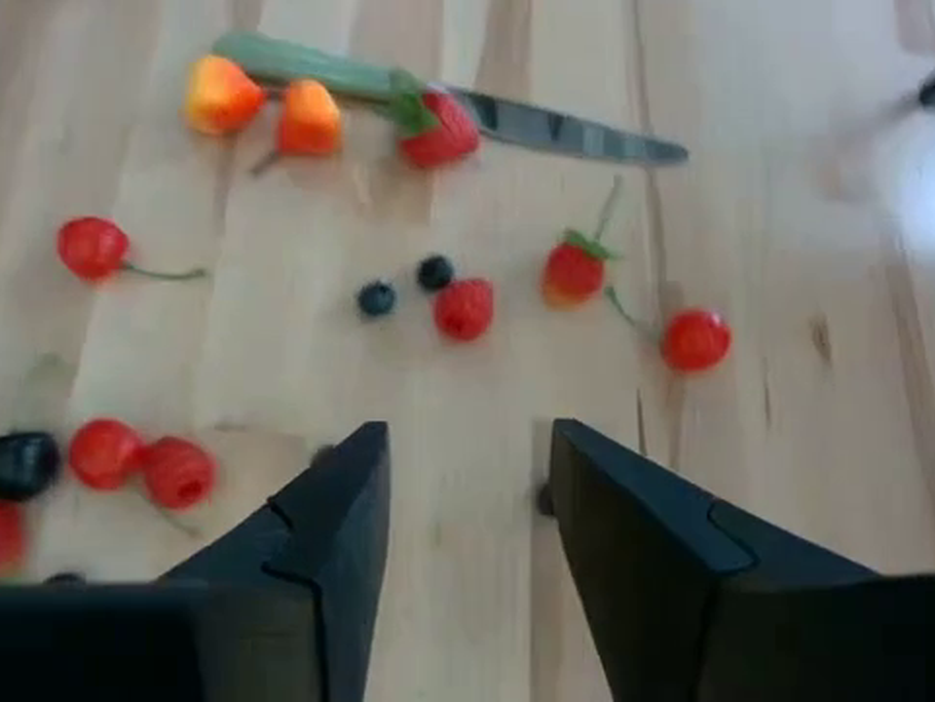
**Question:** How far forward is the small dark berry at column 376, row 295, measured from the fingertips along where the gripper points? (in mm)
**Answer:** approximately 147 mm

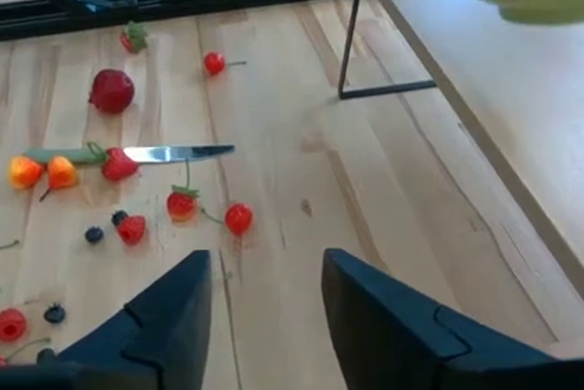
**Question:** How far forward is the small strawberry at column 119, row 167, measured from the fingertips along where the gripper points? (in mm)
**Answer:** approximately 320 mm

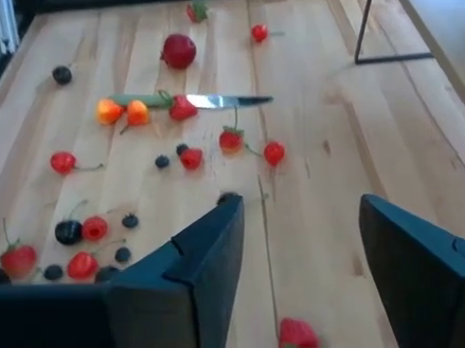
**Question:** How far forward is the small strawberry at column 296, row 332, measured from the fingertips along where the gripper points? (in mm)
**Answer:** approximately 106 mm

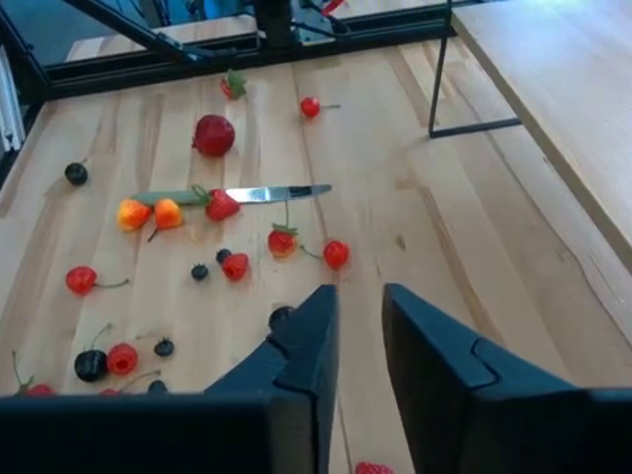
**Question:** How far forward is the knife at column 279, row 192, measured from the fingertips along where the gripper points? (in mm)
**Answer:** approximately 354 mm

